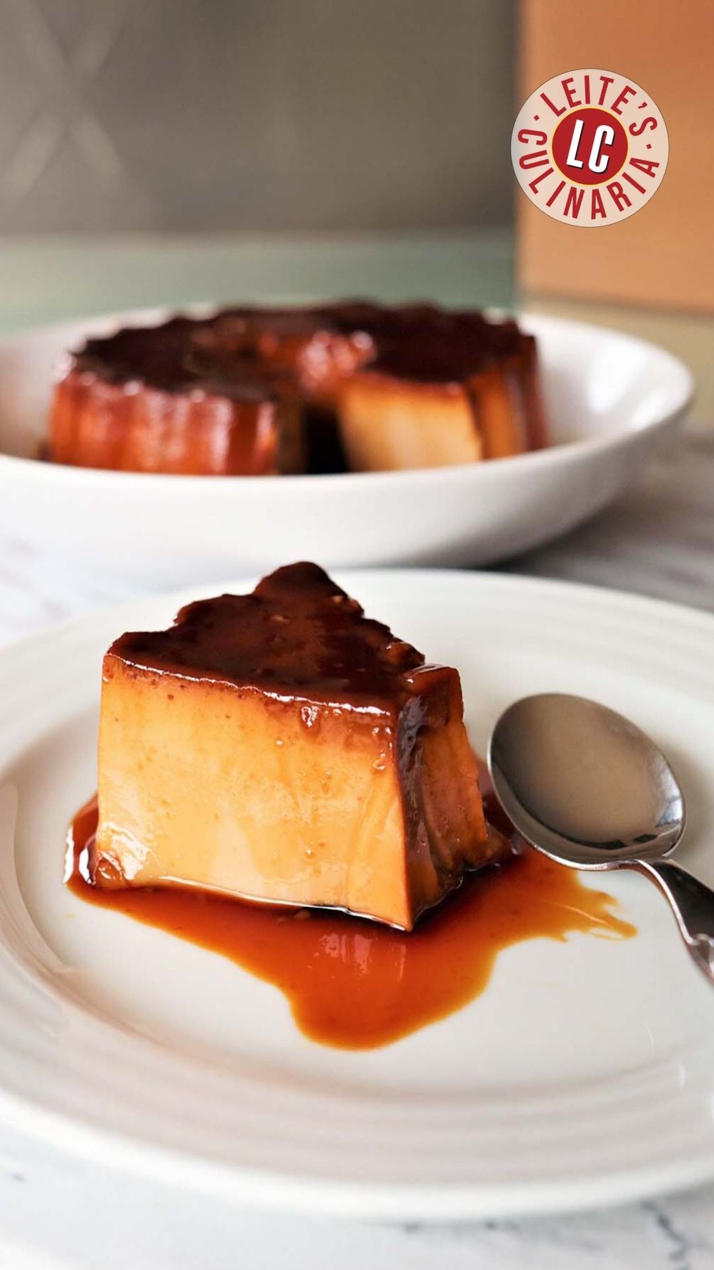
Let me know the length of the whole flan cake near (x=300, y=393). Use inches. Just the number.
7.0
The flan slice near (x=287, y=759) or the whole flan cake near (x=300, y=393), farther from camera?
whole flan cake
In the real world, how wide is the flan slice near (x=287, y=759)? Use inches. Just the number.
3.2
